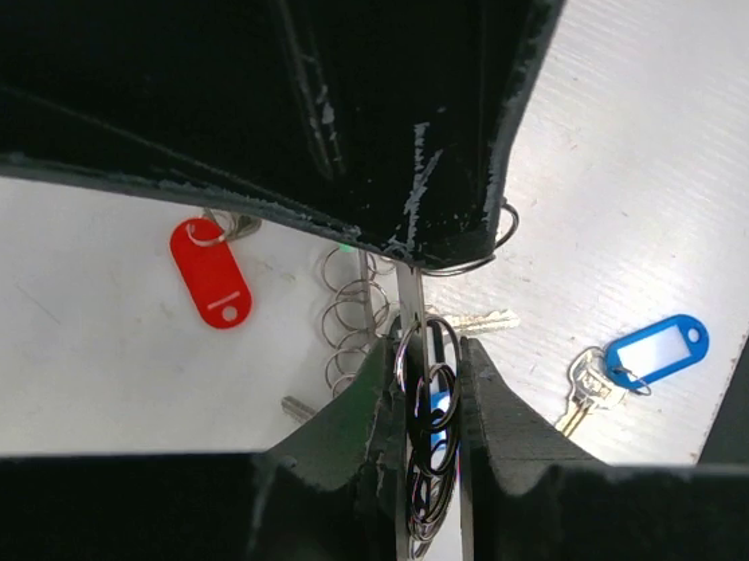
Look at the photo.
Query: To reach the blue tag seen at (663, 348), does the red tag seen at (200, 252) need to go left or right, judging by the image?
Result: Right.
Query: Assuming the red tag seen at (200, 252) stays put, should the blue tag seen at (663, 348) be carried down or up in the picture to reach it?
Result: Up.
